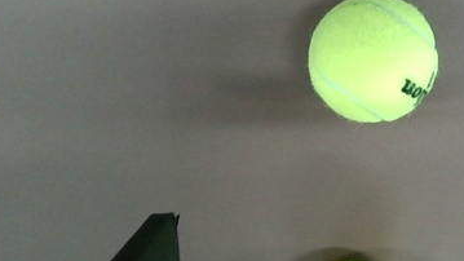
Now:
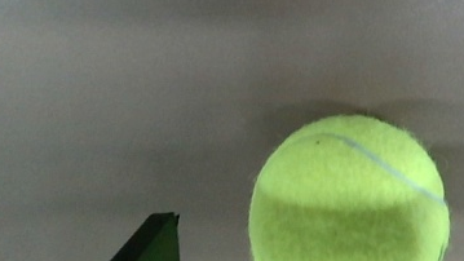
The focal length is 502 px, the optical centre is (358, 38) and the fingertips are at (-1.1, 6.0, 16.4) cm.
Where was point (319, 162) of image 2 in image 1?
[357, 14]
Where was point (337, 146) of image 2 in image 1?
[367, 6]
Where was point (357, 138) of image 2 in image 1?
[380, 3]
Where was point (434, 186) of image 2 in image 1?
[428, 36]
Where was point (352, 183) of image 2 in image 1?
[377, 24]
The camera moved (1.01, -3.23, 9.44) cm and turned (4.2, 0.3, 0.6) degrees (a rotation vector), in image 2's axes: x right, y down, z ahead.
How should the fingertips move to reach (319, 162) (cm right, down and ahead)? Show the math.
Match in image 1: (357, 14)
Lens distortion: small
With the camera's turn undone = (357, 14) rotated by (-4.2, -0.3, -0.6) degrees = (354, 51)
Parallax in y = 51 - 162 = -111 px
Pixels from centre = 51 - 38 = 13 px
Depth = (focal length × move down - pixels from centre × move ahead) / parallax = (502 × (-3.23) - 13 × 9.44) / (-111) = (-1621.46 - 122.72) / (-111) = -1744.18 / (-111) = 15.7 cm
Right of the camera = (x - centre x) × depth / focal length = (319 - 358) × 15.7 / 502 = -1.2 cm
Down from the camera = (y - centre y) × depth / focal length = (162 - 38) × 15.7 / 502 = 3.9 cm
From the fingertips = (right, down, depth) - fingertips = (-1.2, 3.9, 15.7) - (-1.1, 6.0, 16.4) = (-0.1, -2.1, -0.7) cm
If I closed now, would that point be between the fingertips? no
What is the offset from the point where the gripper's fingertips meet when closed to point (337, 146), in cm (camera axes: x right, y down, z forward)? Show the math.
Match in image 1: (367, 6)
Lens distortion: small
With the camera's turn undone = (367, 6) rotated by (-4.2, -0.3, -0.6) degrees = (364, 43)
Parallax in y = 43 - 146 = -103 px
Pixels from centre = 43 - 38 = 5 px
Depth = (focal length × move down - pixels from centre × move ahead) / parallax = (502 × (-3.23) - 5 × 9.44) / (-103) = (-1621.46 - 47.2) / (-103) = -1668.66 / (-103) = 16.2 cm
Right of the camera = (x - centre x) × depth / focal length = (337 - 358) × 16.2 / 502 = -0.7 cm
Down from the camera = (y - centre y) × depth / focal length = (146 - 38) × 16.2 / 502 = 3.5 cm
From the fingertips = (right, down, depth) - fingertips = (-0.7, 3.5, 16.2) - (-1.1, 6.0, 16.4) = (0.4, -2.5, -0.2) cm
If I closed now, would that point be between the fingertips? no
